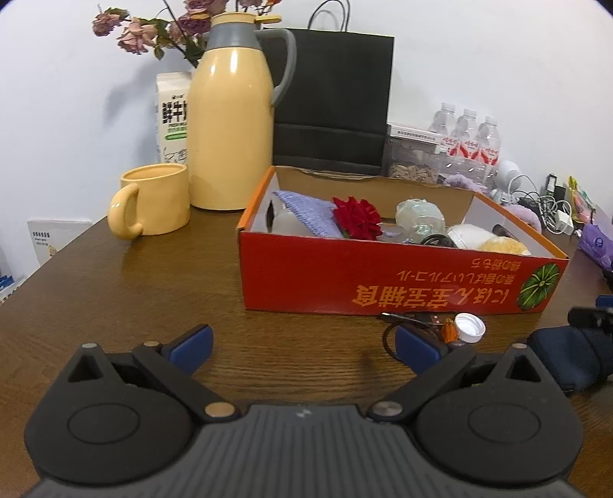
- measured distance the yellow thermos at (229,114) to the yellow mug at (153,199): 15.9 centimeters
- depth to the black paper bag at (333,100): 48.0 centimeters
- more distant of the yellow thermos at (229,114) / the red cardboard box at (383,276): the yellow thermos
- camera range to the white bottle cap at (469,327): 21.0 centimeters
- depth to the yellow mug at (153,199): 31.5 centimeters
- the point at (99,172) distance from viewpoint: 65.7 centimeters
